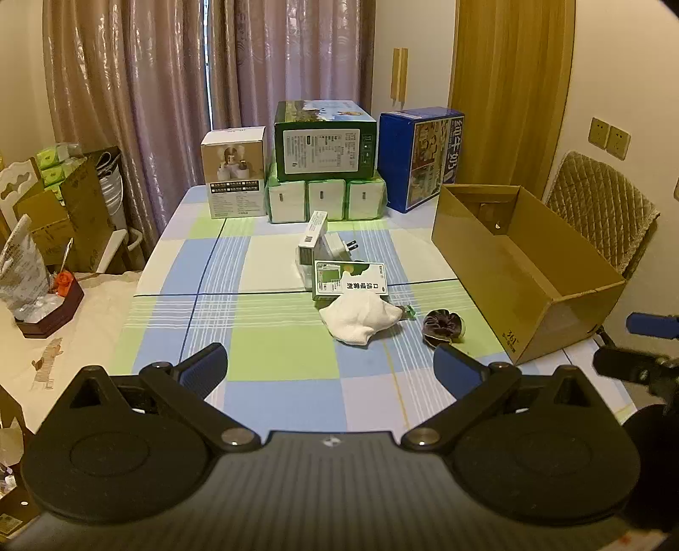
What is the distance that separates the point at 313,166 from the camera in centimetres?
61.9

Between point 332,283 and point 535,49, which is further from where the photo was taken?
point 535,49

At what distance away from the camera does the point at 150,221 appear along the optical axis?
63.46 inches

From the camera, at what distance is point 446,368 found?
121 millimetres

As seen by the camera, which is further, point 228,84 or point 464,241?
point 228,84

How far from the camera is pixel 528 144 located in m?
0.88

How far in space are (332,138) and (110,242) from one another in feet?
3.96

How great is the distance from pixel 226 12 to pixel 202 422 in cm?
165.7

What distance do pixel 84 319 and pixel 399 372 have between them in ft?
3.12

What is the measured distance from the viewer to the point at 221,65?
4.000ft

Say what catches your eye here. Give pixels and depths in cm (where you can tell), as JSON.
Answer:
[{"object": "slim white box", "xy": [313, 235], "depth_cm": 52.4}, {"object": "white cloth", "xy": [361, 317], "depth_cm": 42.9}, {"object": "white plug adapter", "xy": [340, 247], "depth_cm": 51.8}, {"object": "blue milk carton", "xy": [420, 159], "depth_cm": 68.0}, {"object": "white carton", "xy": [236, 174], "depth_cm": 63.6}, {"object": "quilted chair", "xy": [603, 212]}]

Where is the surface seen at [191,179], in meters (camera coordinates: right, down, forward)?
(-0.759, -0.488, 1.557)

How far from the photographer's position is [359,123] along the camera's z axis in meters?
0.57

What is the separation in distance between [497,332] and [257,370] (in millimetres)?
359

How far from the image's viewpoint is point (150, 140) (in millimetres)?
1371

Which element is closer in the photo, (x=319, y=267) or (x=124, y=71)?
(x=319, y=267)

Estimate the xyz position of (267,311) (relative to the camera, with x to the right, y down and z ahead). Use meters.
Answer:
(-0.099, 0.066, 0.483)

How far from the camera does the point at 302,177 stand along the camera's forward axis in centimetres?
62.9
